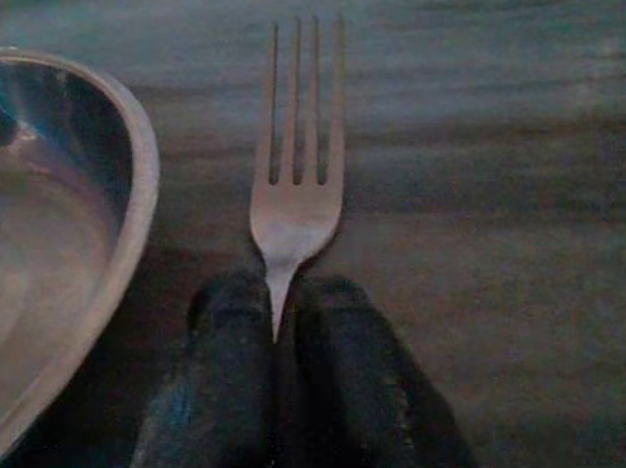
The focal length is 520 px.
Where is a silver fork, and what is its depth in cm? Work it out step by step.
Position in the image: (295, 212)
Endpoints: (256, 174), (342, 181)
Size in the image = √((342 − 256)² + (181 − 174)²) = 86 px
True size ≈ 2.1 cm
Distance = focal length × true size ÷ size in the image = 520 × 2.1 ÷ 86 = 12.7 cm
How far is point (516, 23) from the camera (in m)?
0.158
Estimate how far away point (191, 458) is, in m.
0.057
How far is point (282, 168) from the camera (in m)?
0.127
